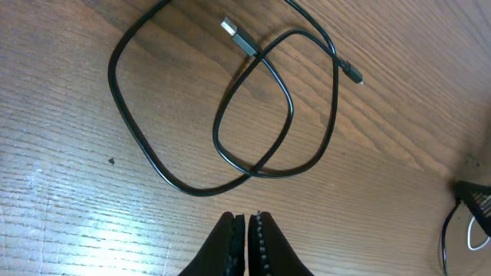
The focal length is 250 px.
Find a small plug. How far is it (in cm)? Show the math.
Pixel: (242, 38)
Edge pixels: (223, 20), (256, 52)
Size in the image = √((256 − 223)² + (52 − 20)²) = 46 px
True size ≈ 3.5 cm
Distance from the camera = focal length × true size / size in the image = 250 × 3.5 / 46 = 19.0 cm
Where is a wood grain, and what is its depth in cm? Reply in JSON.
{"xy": [96, 221], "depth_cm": 17.7}
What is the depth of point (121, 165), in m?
0.177
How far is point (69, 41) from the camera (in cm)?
15.2
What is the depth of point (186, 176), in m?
0.199
